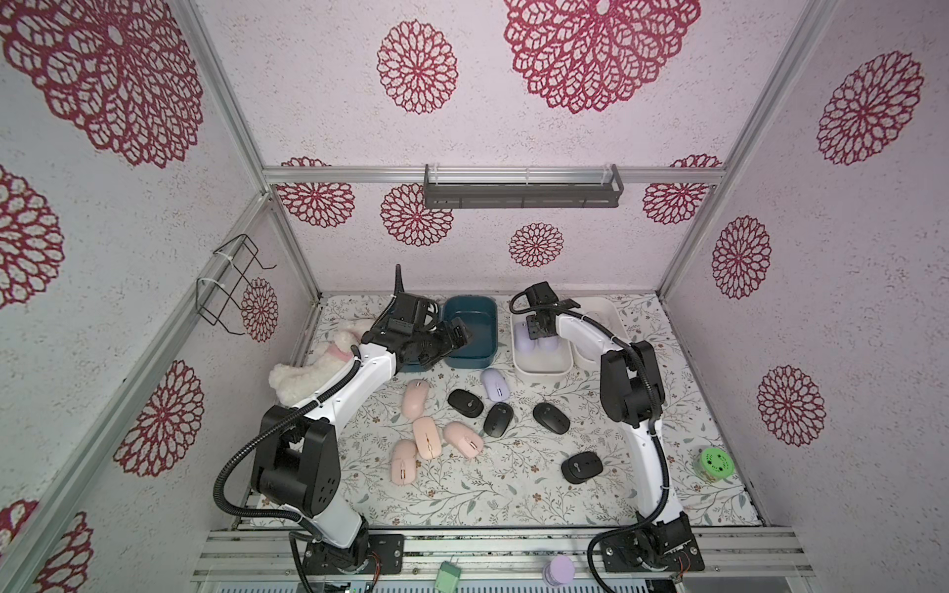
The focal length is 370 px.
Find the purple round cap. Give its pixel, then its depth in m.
(559, 570), 0.659 m
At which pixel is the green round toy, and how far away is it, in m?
(714, 463), 0.830 m
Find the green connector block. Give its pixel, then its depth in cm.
(448, 575), 71.1 cm
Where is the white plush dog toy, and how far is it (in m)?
(280, 376), 0.953 m
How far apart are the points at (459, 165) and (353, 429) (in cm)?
72.6
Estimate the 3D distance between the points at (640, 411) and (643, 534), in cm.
23.8
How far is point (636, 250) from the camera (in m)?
1.160
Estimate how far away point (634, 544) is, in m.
0.758
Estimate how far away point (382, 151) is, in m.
0.914
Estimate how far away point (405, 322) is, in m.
0.678
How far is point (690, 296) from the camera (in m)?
1.152
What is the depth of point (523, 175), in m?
0.939
